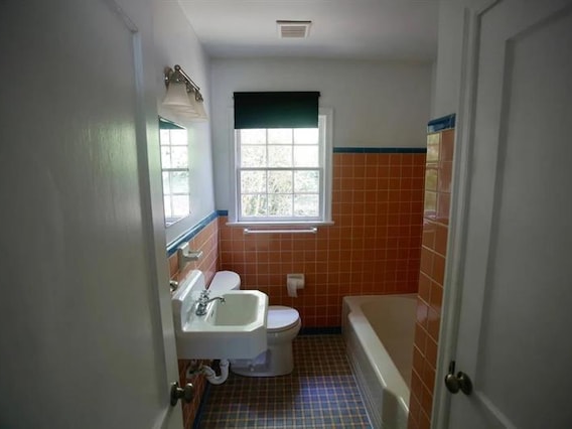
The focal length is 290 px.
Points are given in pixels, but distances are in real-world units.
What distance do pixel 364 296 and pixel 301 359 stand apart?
82cm

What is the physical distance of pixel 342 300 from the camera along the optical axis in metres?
2.73

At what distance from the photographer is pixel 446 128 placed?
3.00 ft

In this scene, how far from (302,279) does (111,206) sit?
221 centimetres

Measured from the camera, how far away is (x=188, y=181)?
6.08 ft

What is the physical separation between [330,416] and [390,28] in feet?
8.55

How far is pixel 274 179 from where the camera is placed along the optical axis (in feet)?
8.74

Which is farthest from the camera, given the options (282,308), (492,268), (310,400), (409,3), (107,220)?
(282,308)

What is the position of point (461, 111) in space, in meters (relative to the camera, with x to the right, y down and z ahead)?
(0.51, -0.30, 0.82)

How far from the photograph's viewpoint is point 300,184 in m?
2.67

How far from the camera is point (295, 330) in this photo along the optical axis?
2.14m

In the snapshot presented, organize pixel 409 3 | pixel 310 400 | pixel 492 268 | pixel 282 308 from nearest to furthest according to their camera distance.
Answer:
pixel 492 268, pixel 409 3, pixel 310 400, pixel 282 308

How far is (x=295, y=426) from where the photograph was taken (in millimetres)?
1769

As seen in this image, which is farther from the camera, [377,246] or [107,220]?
[377,246]

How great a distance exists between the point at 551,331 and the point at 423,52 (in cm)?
242

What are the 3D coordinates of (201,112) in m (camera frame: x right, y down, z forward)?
(-0.49, -0.60, 1.68)

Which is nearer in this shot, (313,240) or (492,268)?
(492,268)

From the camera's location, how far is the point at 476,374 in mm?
776

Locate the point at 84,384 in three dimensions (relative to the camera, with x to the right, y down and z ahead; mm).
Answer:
(-340, 286, 487)

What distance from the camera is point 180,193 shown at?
171 centimetres

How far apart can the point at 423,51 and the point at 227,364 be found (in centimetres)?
276

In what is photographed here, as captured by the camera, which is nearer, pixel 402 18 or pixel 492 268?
pixel 492 268

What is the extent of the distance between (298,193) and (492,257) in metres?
2.03
